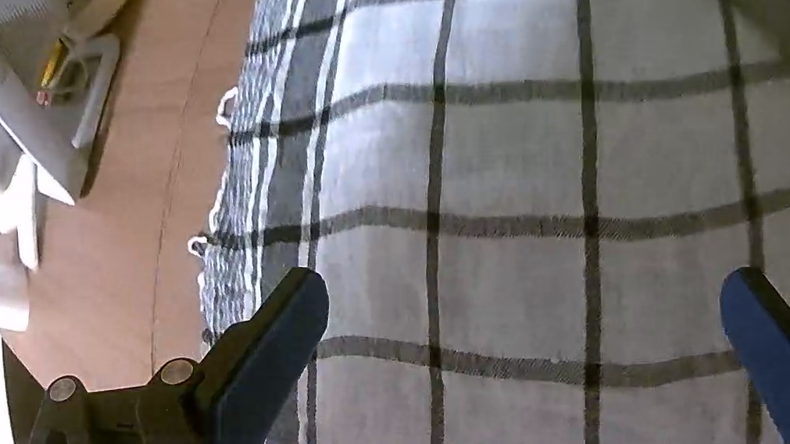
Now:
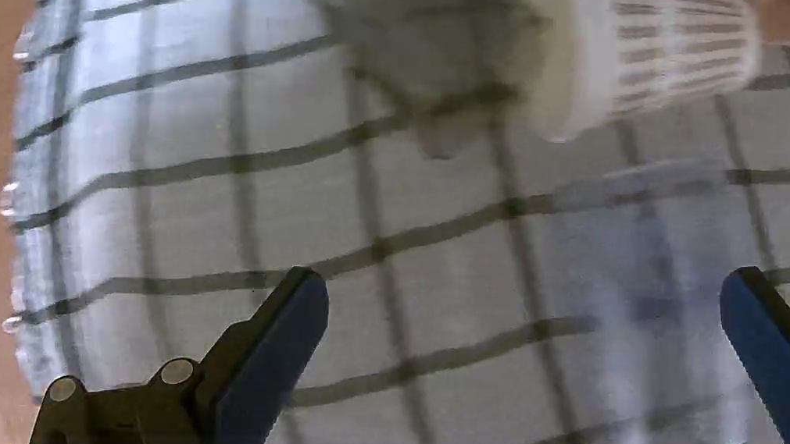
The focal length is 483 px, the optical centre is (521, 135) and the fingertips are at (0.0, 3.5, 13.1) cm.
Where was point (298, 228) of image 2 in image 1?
[652, 173]
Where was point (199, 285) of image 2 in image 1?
[502, 228]
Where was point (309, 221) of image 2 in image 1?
[666, 166]
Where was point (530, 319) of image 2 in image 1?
out of view
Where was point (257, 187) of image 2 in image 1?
[599, 121]
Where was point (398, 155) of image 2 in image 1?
[770, 107]
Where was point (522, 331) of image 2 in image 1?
out of view
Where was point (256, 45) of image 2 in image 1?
out of view
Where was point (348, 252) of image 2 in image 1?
[717, 206]
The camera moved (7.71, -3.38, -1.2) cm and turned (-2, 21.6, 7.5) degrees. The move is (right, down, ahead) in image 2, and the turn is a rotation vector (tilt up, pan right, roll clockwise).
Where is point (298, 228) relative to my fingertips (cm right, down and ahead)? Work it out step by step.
Same point in image 1: (652, 173)
Lens distortion: too large to triangulate
Estimated depth ≈ 18.4 cm
Right of the camera ≈ -9.3 cm
Down from the camera ≈ 3.9 cm
From the fingertips = (right, down, depth) - fingertips = (-9.3, 3.9, 18.4) - (0.0, 3.5, 13.1) = (-9.3, 0.4, 5.3) cm
Is that point where the fingertips would close? no
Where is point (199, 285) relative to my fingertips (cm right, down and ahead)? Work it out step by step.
Same point in image 1: (502, 228)
Lens distortion: too large to triangulate
Estimated depth ≈ 17.0 cm
Right of the camera ≈ -14.2 cm
Down from the camera ≈ 6.7 cm
From the fingertips = (right, down, depth) - fingertips = (-14.2, 6.7, 17.0) - (0.0, 3.5, 13.1) = (-14.2, 3.2, 3.9) cm
Is that point where the fingertips would close? no
